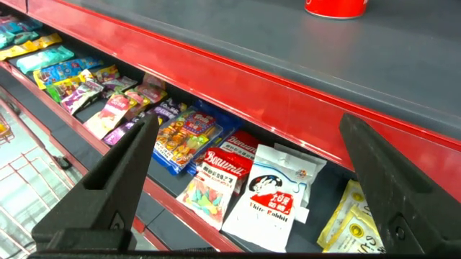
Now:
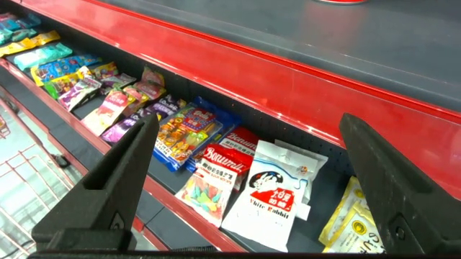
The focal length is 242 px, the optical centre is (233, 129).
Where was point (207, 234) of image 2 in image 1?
[206, 236]
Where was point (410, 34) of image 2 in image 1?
[401, 52]
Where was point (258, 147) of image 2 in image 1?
[258, 151]
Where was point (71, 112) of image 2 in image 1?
[74, 115]
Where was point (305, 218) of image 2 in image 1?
[303, 221]
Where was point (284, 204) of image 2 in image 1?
[283, 208]
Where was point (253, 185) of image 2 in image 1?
[253, 189]
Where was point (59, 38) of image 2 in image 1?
[61, 41]
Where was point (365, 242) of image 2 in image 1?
[362, 245]
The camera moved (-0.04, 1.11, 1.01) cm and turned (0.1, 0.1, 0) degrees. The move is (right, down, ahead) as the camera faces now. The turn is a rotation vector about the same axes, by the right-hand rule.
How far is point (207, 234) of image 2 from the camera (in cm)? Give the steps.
In image 1: (206, 236)
Lens distortion: small
Corrected for the turn = (206, 236) rotated by (-0.1, -0.1, 0) degrees = (206, 237)
Shift in y = 237 - 234 = 3 px, too small to triangulate
Estimated depth ≈ 51.9 cm
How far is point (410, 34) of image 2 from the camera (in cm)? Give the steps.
In image 1: (401, 52)
Lens distortion: small
Corrected for the turn = (401, 52) rotated by (-0.1, -0.1, 0) degrees = (400, 53)
Shift in y = 53 - 34 = 19 px
Pixels from centre = 53 - 129 = -76 px
Depth = (focal length * move down - pixels from centre * move ahead) / shift = (242 * 1.11 - (-76) * 1.01) / 19 = (268.62 - (-76.76)) / 19 = 345.38 / 19 = 18.2 cm
